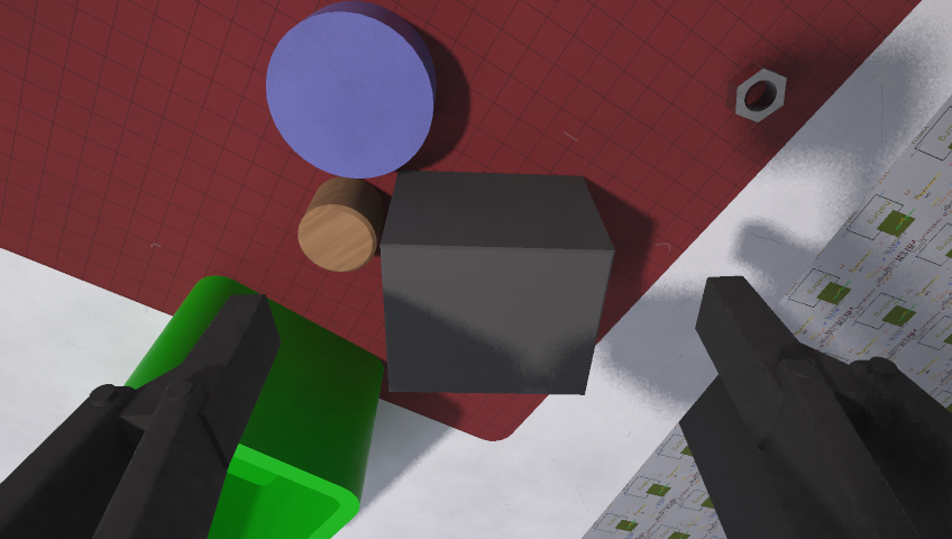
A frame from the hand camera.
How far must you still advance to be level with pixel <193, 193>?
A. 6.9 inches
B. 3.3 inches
B.
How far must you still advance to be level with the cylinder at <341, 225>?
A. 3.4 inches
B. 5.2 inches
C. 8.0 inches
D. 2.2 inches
D.
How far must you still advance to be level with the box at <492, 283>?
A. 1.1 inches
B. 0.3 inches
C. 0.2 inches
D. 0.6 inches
A.
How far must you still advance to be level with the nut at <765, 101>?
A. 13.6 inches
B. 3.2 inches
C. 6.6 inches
B.
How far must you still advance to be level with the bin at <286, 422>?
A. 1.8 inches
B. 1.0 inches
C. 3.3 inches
B.
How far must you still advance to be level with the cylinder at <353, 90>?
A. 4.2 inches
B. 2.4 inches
B.
